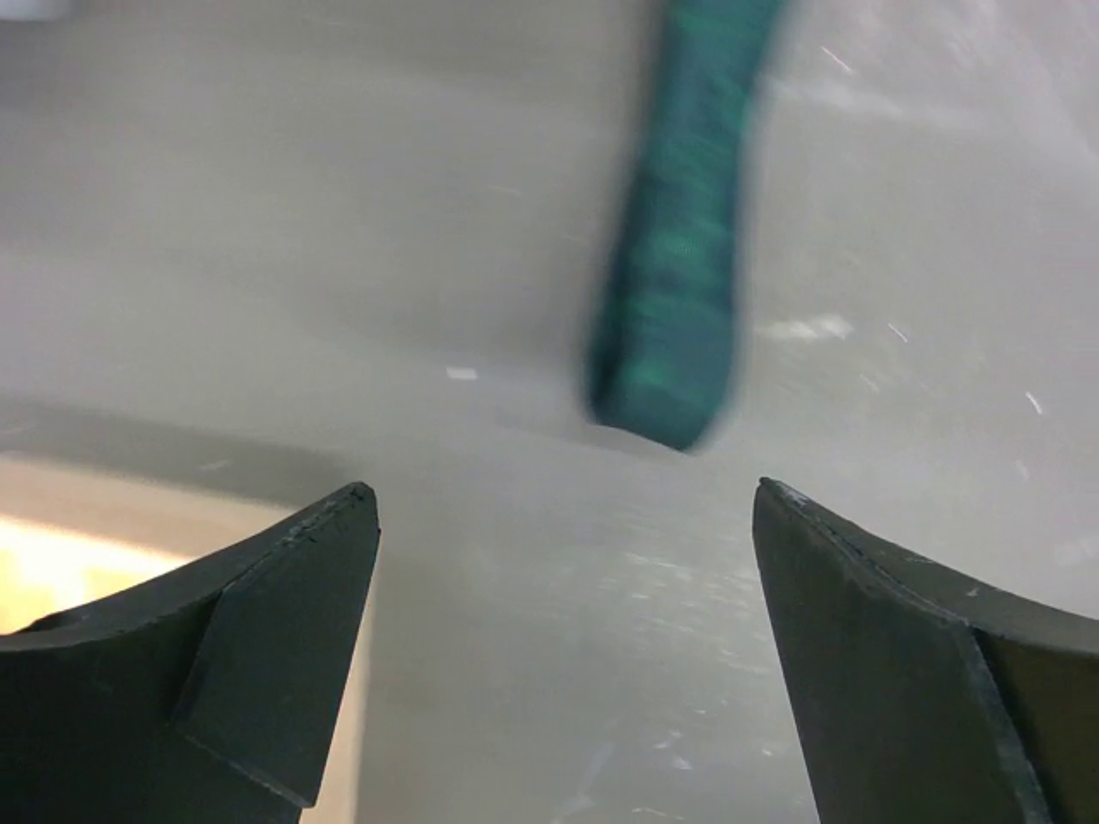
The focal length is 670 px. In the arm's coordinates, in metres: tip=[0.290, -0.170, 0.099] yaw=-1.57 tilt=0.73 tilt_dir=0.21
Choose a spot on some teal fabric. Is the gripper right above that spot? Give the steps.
Teal fabric: pixel (661, 361)
Going straight down, the gripper lands at: (612, 428)
Offset right in the picture ~ 0.019 m
Offset up in the picture ~ 0.027 m
Picture right, in the arm's axes = (cos(yaw), sin(yaw)) = (cos(-1.57), sin(-1.57)) = (0.001, -1.000)
Picture up, in the arm's axes = (-sin(yaw), cos(yaw)) = (1.000, 0.001)
Move = offset right * picture right + offset up * picture up = 0.019 * (0.001, -1.000) + 0.027 * (1.000, 0.001) = (0.027, -0.019) m
Goal = tip + move = (0.290, -0.170) + (0.027, -0.019) = (0.317, -0.189) m
Length of the move = sqrt(0.027**2 + (-0.019)**2) = 0.033 m
Lined up (within 0.02 m)? 0.033 >= 0.02, so no
